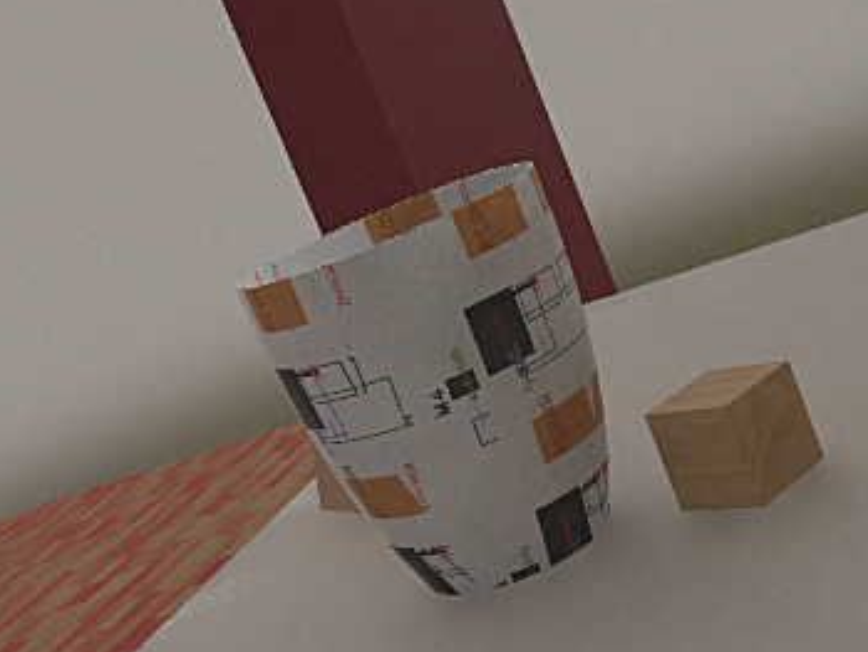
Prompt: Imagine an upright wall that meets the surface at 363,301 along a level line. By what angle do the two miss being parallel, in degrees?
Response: 1°

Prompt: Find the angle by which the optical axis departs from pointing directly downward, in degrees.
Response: 81°

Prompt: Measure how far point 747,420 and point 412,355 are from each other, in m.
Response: 0.085 m

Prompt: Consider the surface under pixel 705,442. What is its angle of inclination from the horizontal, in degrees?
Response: 90°

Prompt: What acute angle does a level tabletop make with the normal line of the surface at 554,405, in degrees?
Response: 10°

